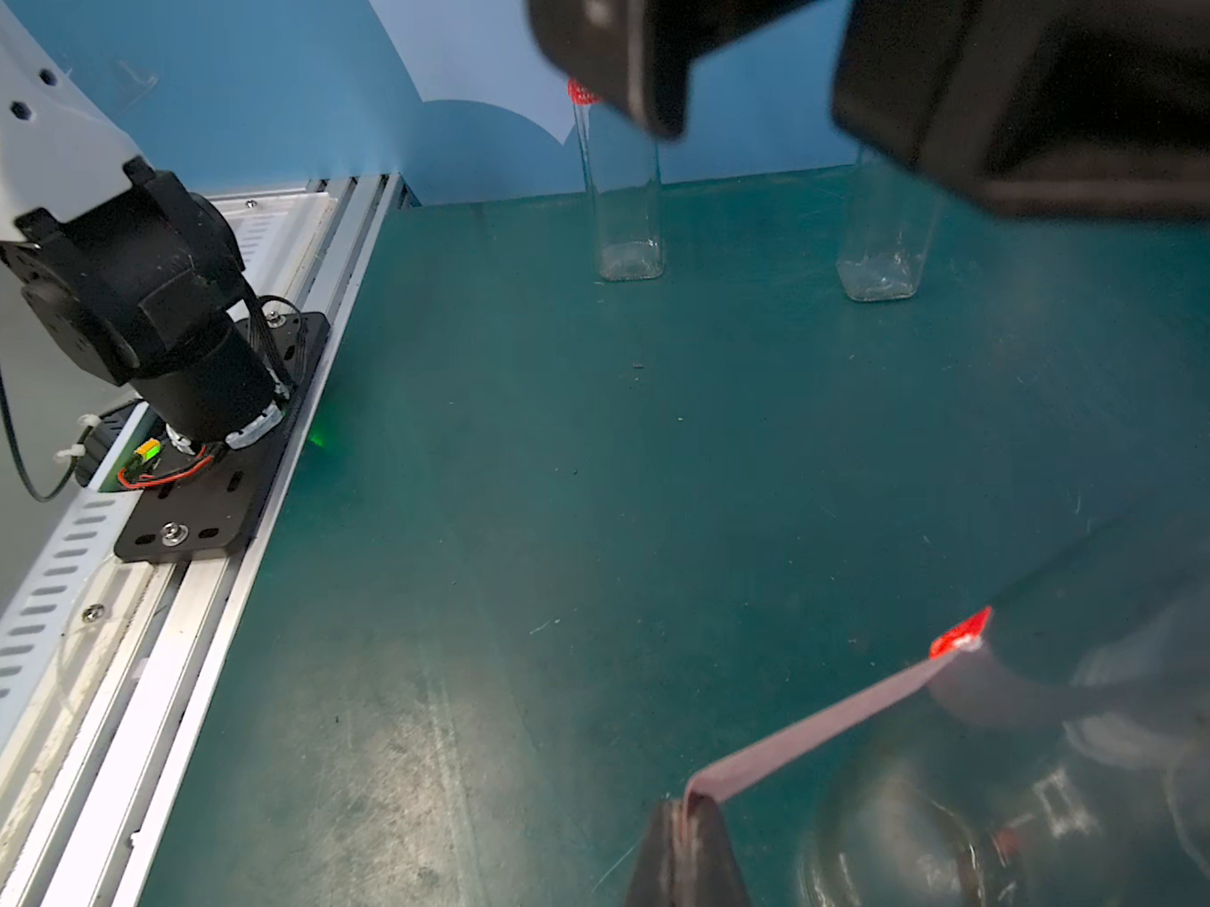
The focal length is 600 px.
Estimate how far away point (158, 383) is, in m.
0.341
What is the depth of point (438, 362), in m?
0.445
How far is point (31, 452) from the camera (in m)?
0.405
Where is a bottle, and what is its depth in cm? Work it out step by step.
Pixel: (619, 153)
Opposite edges: (585, 183), (658, 171)
Span in the image = √((658 - 585)² + (183 - 171)²) = 74 px
Real span ≈ 5.3 cm
Distance from the camera = focal length · real span / span in the image = 600 · 5.3 / 74 = 43.0 cm
